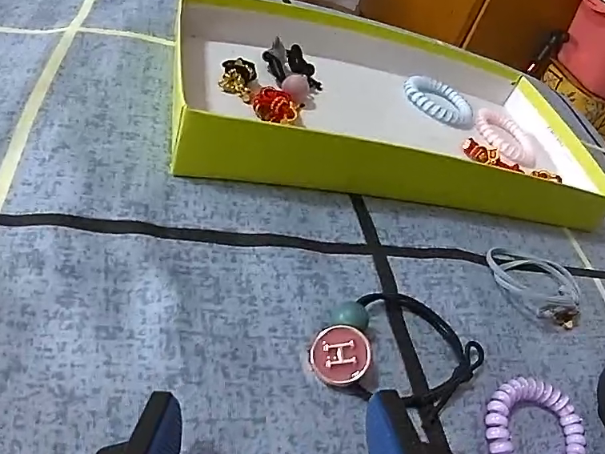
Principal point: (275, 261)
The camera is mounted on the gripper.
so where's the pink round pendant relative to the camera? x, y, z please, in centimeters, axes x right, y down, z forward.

(2.2, 2.5, 15.9)

